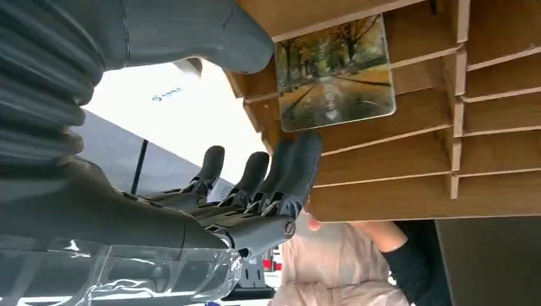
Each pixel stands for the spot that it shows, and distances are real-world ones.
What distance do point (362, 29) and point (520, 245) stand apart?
192mm

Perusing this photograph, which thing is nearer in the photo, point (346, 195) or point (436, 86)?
point (436, 86)

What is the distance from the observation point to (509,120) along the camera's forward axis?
13.4 cm

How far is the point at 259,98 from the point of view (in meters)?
0.14

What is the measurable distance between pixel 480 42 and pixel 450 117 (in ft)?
0.12

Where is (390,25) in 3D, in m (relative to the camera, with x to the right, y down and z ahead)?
(0.056, -0.060, 0.127)

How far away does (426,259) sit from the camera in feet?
2.14

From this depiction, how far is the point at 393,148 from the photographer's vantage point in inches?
6.88

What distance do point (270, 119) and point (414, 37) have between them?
8.8 centimetres

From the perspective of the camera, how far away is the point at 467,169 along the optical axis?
15.7 cm

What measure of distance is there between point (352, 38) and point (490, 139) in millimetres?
108

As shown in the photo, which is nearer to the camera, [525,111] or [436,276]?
[525,111]

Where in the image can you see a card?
[337,73]

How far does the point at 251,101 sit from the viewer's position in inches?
5.77

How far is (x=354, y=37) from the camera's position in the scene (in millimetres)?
122

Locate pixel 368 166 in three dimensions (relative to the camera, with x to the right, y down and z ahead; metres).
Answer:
(0.063, 0.008, 0.177)

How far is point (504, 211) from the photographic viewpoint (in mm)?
165
